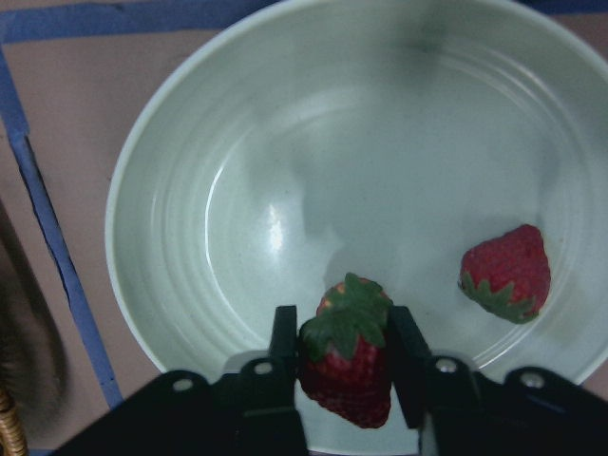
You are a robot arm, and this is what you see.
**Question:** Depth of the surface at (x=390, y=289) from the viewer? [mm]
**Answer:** 189

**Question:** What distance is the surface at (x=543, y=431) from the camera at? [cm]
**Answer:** 9.4

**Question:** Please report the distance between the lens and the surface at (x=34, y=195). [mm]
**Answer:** 181

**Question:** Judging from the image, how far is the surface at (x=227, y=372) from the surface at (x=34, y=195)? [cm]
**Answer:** 12.5

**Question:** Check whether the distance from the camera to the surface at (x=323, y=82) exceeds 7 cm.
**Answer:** yes

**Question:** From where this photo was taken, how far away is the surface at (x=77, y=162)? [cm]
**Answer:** 17.4

